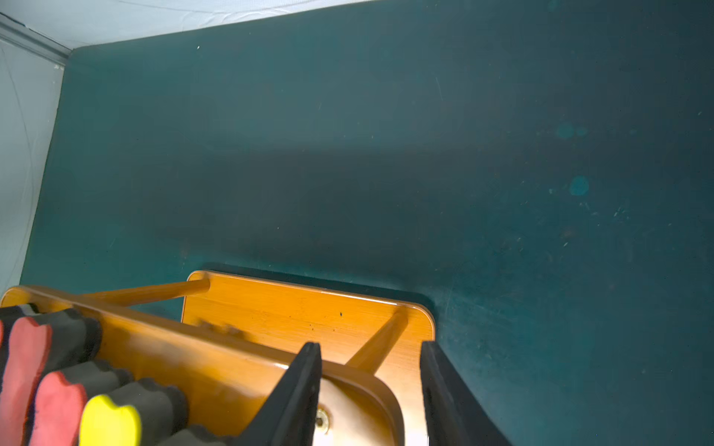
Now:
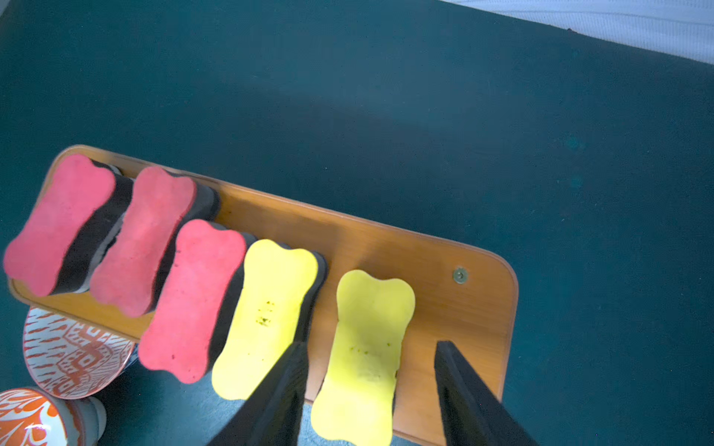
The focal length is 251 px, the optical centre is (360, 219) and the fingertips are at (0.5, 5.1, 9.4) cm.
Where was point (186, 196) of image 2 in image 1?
[41, 348]
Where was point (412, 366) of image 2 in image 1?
out of view
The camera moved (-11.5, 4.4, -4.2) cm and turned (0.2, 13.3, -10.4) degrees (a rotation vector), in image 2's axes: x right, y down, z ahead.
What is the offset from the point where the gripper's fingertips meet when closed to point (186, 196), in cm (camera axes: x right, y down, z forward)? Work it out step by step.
Same point in image 1: (41, 348)
Lens distortion: small
With the camera's turn undone = (41, 348) rotated by (-0.2, -13.3, 10.4) degrees = (-215, 316)
Shift in x = -215 - 186 = -401 px
Pixels from centre = -215 - 360 = -575 px
Depth = (focal length × move right - pixels from centre × move ahead) / shift = (251 × (-11.5) - (-575) × (-4.2)) / (-401) = (-2886.5 - 2415) / (-401) = -5301.5 / (-401) = 13.2 cm
Right of the camera = (x - centre x) × depth / focal length = (186 - 360) × 13.2 / 251 = -9.2 cm
Down from the camera = (y - centre y) × depth / focal length = (196 - 219) × 13.2 / 251 = -1.2 cm
Offset = (right, down, depth) - fingertips = (-9.2, -1.2, 13.2) - (0.5, 5.1, 9.4) = (-9.7, -6.3, 3.8) cm
Would the fingertips close on that exact spot? no
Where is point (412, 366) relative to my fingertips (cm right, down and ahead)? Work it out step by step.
Same point in image 1: out of view, so can't triangulate
Estimated depth ≈ 13.2 cm
Right of the camera ≈ 2.7 cm
Down from the camera ≈ 7.2 cm
Offset = (right, down, depth) - fingertips = (2.7, 7.2, 13.2) - (0.5, 5.1, 9.4) = (2.2, 2.1, 3.8) cm
Would the fingertips close on that exact spot? no
